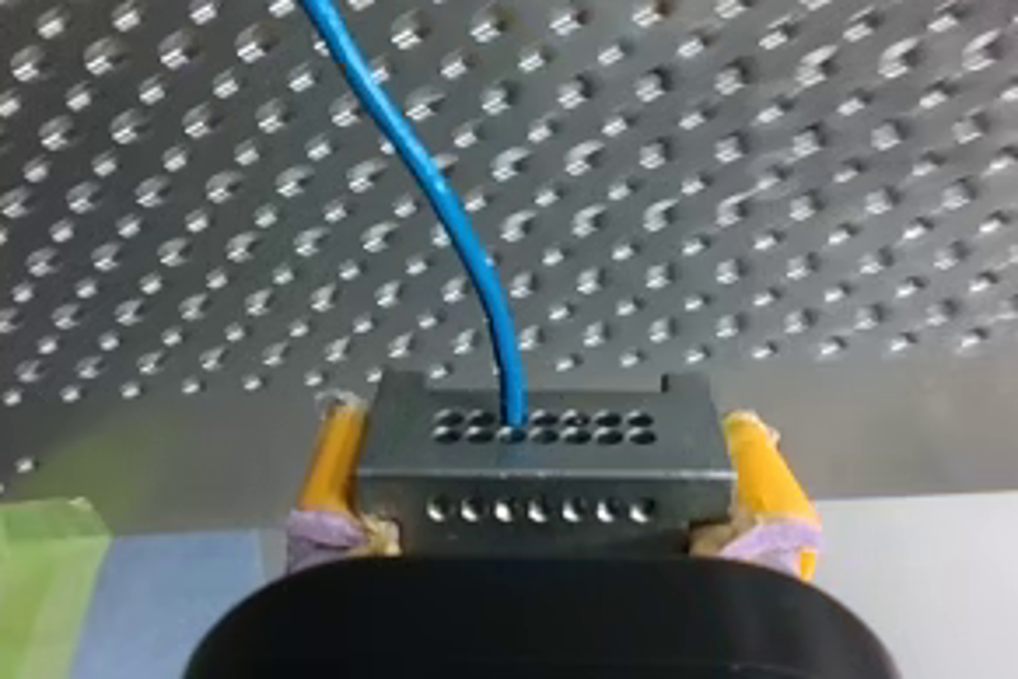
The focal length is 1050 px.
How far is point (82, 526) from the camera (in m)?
0.38
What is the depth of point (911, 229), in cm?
29.2
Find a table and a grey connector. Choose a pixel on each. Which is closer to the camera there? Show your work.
Table: pixel (921, 103), depth: about 26.8 cm
Grey connector: pixel (536, 460), depth: about 11.6 cm
Depths: 11.6 < 26.8
Closer: grey connector
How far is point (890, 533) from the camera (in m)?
0.41
